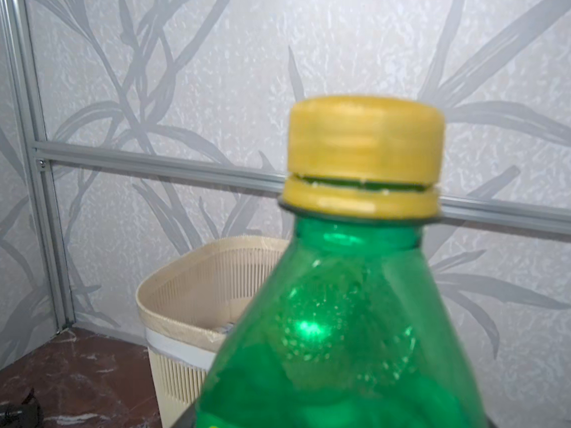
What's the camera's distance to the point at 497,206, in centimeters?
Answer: About 47.6 cm.
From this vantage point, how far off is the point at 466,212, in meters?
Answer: About 0.489 m.
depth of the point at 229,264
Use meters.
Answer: About 0.569 m.
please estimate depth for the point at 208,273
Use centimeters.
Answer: About 54.4 cm.
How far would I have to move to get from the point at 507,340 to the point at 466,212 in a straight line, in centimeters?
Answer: About 23.4 cm.
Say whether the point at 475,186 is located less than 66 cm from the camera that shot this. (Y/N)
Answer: Y.
